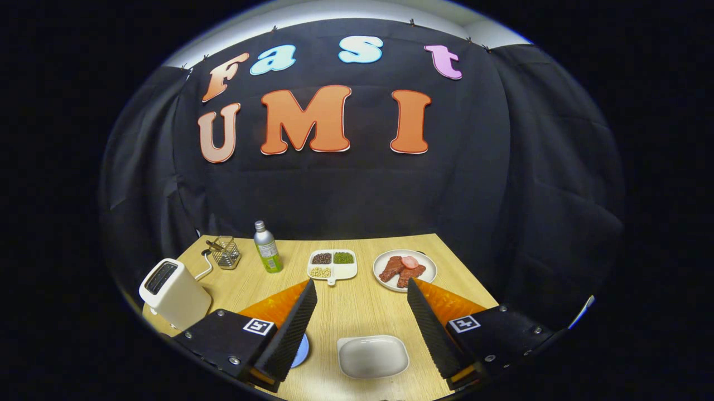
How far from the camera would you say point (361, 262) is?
0.607 m
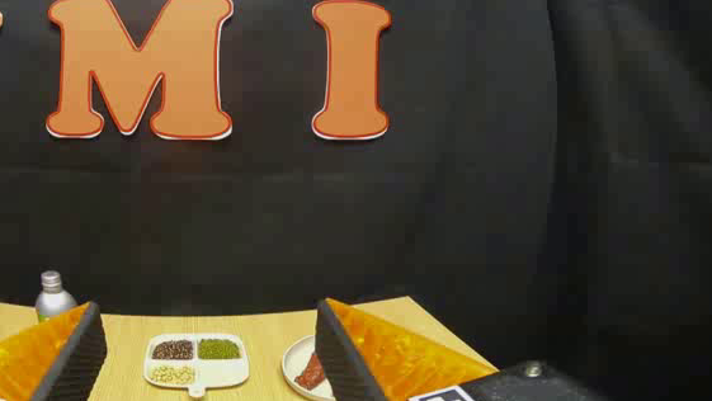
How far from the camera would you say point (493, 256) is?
0.976 m
